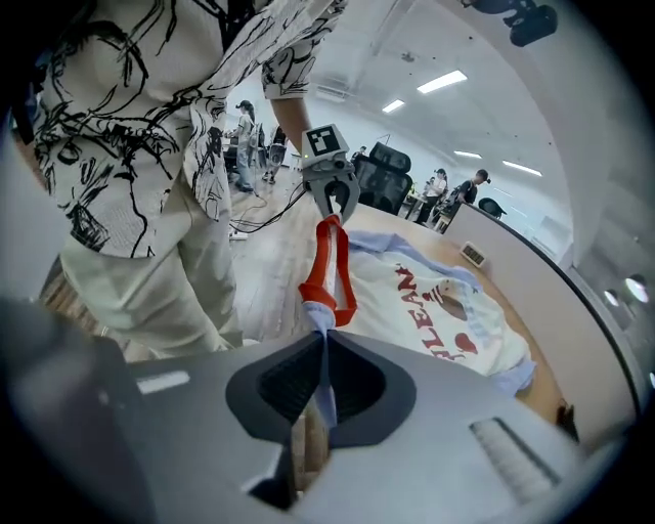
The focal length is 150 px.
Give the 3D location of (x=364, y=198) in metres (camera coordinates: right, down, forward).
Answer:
(0.291, -0.443, 1.155)

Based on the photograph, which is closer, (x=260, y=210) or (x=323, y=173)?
(x=323, y=173)

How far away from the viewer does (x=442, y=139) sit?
3875 millimetres

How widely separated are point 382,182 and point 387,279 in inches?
42.38

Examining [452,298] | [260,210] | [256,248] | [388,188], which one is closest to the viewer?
[452,298]

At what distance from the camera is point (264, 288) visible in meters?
1.14

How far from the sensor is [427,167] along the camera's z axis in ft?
14.58

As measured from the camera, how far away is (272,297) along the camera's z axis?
1.10m

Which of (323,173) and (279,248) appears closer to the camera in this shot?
(323,173)

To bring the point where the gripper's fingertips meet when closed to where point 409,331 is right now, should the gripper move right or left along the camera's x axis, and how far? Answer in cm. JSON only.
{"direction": "right", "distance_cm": 13.1}

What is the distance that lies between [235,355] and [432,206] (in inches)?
169.51

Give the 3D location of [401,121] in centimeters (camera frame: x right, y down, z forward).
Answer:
(242.7, -437.4, 385.2)

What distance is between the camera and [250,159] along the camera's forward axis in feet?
7.63

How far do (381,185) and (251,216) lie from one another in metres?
1.61

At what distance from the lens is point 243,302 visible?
0.99 metres

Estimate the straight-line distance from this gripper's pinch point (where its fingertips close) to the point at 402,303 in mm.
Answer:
202

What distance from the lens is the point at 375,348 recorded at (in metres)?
0.08

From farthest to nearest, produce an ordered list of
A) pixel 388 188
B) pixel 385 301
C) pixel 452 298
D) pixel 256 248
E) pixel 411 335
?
1. pixel 256 248
2. pixel 388 188
3. pixel 452 298
4. pixel 385 301
5. pixel 411 335

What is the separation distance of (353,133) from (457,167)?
13.316 ft

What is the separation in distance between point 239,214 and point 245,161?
1.26m

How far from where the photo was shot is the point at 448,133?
12.059 feet

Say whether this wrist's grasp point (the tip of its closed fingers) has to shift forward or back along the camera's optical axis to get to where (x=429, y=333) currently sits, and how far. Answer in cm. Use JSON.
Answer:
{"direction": "forward", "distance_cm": 10.3}

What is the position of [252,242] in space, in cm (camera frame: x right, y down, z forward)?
(-77.2, -12.8, 149.4)

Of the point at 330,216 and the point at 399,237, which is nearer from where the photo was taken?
the point at 330,216

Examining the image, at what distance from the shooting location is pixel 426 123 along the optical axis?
12.108 feet

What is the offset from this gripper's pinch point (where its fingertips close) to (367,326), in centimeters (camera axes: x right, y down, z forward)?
(6.2, 4.6, 9.1)

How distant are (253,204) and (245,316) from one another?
6.014 ft
